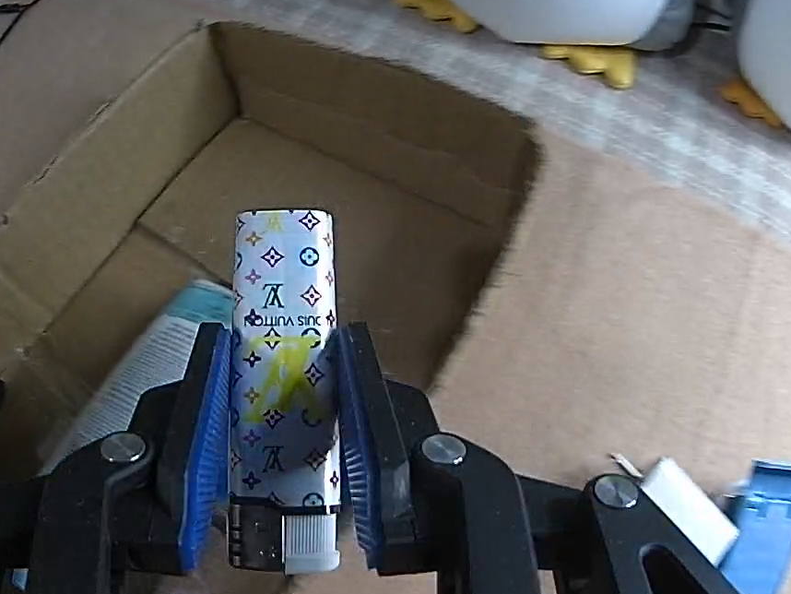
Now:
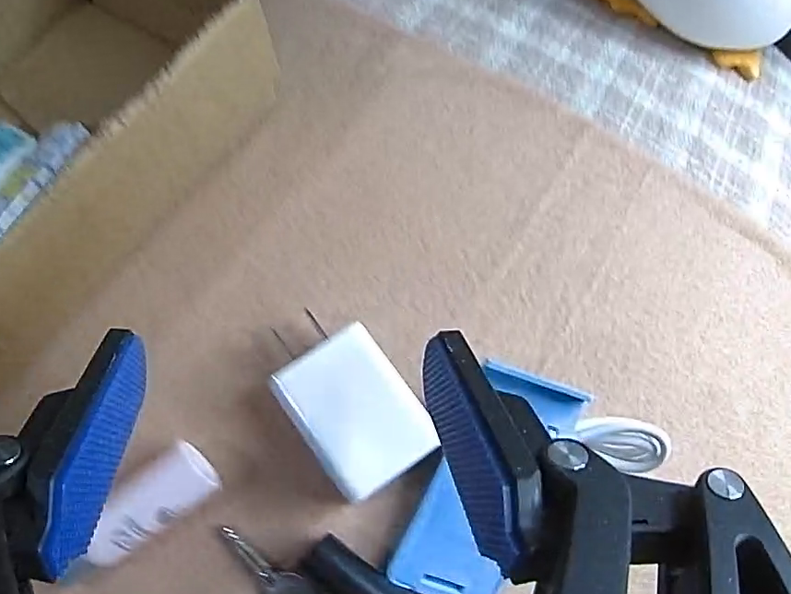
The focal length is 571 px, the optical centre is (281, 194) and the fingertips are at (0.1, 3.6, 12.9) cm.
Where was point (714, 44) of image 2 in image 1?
out of view
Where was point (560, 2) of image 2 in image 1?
[704, 109]
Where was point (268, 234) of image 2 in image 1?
[541, 379]
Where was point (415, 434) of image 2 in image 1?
[724, 537]
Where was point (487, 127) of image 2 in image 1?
[690, 248]
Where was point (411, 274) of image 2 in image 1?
[668, 396]
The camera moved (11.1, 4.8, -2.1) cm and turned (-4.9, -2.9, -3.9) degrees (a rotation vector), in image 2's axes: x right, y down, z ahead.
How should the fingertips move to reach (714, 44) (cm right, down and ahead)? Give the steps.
Match in image 1: out of view, so can't triangulate
Depth by eye ≈ 21.4 cm
Right of the camera ≈ 21.3 cm
Down from the camera ≈ -7.3 cm
Offset = (right, down, depth) - fingertips = (21.3, -7.3, 21.4) - (0.1, 3.6, 12.9) = (21.2, -10.9, 8.5) cm
If I closed now, would that point be between the fingertips? no
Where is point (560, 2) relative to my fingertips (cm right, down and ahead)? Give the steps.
Match in image 1: (704, 109)
Lens distortion: too large to triangulate
Depth by eye ≈ 26.0 cm
Right of the camera ≈ 14.5 cm
Down from the camera ≈ -10.0 cm
Offset = (right, down, depth) - fingertips = (14.5, -10.0, 26.0) - (0.1, 3.6, 12.9) = (14.4, -13.6, 13.1) cm
If I closed now, would that point be between the fingertips? no
